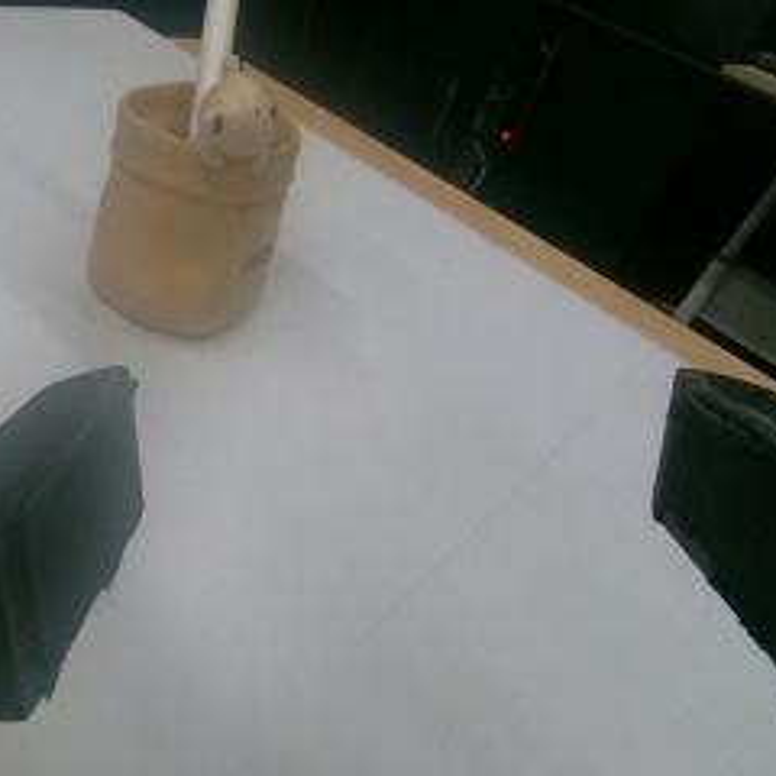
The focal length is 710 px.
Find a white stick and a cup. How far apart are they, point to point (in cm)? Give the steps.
White stick: at (215, 40), depth ≈ 24.9 cm
Cup: at (185, 227), depth ≈ 25.6 cm
Difference across the image ≈ 6.6 cm
Depth difference = 25.6 - 24.9 = 0.7 cm
Total distance = √(difference across the image² + depth difference²) = √(6.6² + 0.7²) = 6.6 cm
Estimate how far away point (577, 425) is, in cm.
32.2
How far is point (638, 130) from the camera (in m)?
1.559
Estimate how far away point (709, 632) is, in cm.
24.7
